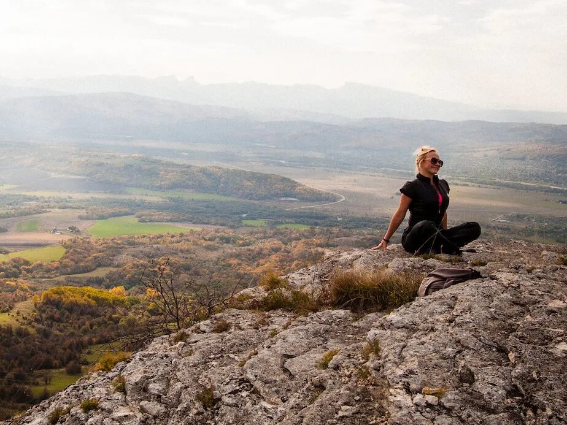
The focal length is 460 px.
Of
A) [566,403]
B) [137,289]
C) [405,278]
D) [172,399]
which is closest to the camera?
[566,403]

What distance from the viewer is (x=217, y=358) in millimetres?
7074

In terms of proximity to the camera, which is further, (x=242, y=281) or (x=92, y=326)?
(x=92, y=326)

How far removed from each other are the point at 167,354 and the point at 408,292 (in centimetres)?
404

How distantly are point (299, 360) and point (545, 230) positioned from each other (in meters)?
67.9

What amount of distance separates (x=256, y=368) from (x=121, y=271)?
60766mm

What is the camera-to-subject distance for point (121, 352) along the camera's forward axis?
877 centimetres

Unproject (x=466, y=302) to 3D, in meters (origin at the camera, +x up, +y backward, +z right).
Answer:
(-1.22, -6.56, 2.49)

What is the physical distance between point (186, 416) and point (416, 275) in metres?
4.43

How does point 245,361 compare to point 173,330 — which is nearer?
point 245,361

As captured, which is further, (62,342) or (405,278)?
(62,342)

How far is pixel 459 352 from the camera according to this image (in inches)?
215

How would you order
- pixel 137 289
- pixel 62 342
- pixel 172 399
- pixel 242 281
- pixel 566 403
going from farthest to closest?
pixel 137 289 > pixel 62 342 > pixel 242 281 > pixel 172 399 > pixel 566 403

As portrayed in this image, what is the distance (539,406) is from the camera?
4533 mm

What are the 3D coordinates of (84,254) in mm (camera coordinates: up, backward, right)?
(-6866, -73268, -32766)

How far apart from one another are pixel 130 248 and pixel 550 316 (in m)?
77.3

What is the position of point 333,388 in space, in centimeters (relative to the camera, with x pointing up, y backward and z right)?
(-205, -554, 56)

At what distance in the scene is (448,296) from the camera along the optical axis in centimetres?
694

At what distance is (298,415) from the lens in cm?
533

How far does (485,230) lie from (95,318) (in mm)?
48239

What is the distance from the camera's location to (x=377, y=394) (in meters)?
5.22

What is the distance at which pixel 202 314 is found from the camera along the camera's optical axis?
914 cm

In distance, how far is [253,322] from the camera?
26.9 ft
